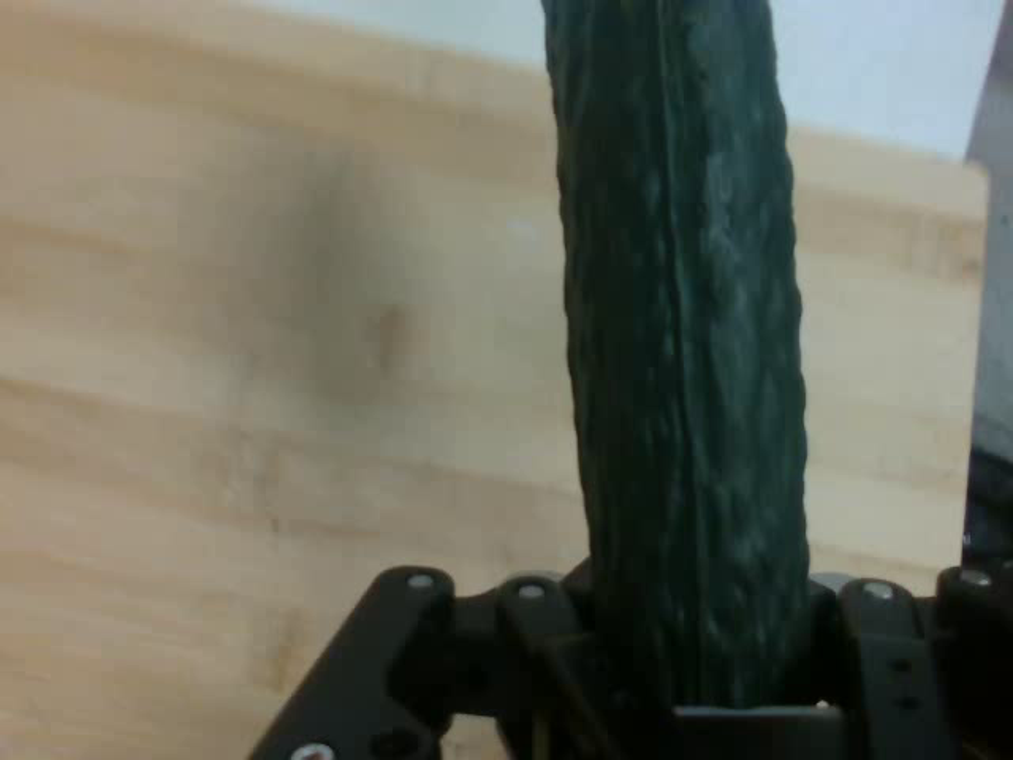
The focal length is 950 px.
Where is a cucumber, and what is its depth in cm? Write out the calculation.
Location: (684, 304)
Endpoints: (568, 359), (799, 342)
Span in the image = √((799 − 568)² + (359 − 342)²) = 232 px
Physical span ≈ 3.0 cm
Distance = focal length × physical span / span in the image = 950 × 3.0 / 232 = 12.3 cm
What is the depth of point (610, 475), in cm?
12.3
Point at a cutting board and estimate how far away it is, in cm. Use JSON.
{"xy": [282, 363], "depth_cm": 28.9}
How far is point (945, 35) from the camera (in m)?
0.339
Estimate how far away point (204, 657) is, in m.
0.272
